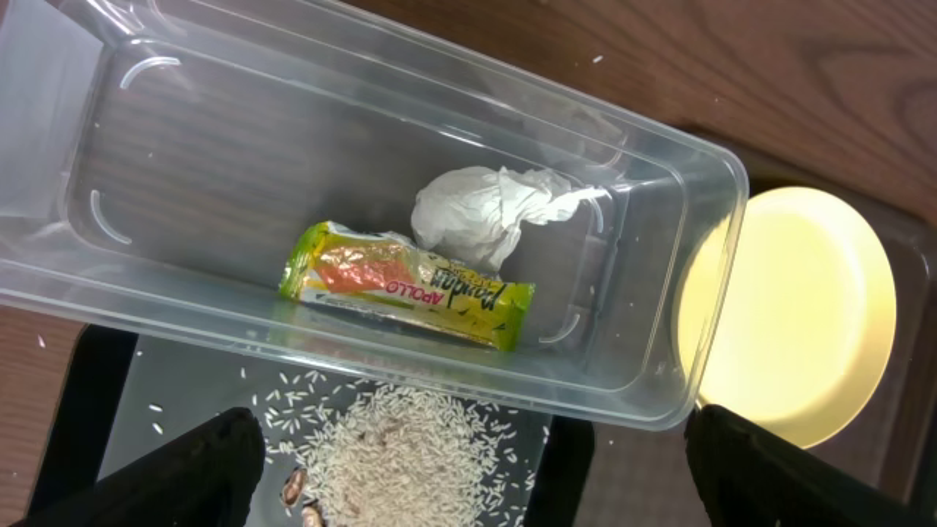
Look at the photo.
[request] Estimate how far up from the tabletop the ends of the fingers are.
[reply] 19.8 centimetres.
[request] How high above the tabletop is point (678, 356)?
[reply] 9.4 centimetres.
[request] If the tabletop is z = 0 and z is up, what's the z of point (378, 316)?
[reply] 1.7 centimetres.
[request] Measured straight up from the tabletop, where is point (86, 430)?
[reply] 1.6 centimetres.
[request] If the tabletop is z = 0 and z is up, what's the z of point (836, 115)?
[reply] 0.0 centimetres.
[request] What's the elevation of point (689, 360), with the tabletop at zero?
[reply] 10.1 centimetres.
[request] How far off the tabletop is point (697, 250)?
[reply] 8.9 centimetres.
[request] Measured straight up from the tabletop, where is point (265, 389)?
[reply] 0.0 centimetres.
